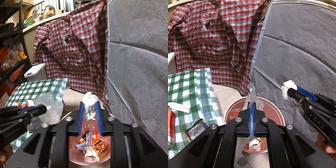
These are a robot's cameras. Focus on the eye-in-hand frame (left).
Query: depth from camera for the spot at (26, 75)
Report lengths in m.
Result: 0.630 metres
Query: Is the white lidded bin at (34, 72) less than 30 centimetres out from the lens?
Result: no
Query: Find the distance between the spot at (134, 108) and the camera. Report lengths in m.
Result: 0.183 metres
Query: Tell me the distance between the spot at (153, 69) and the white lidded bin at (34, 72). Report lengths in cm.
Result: 80.0 centimetres
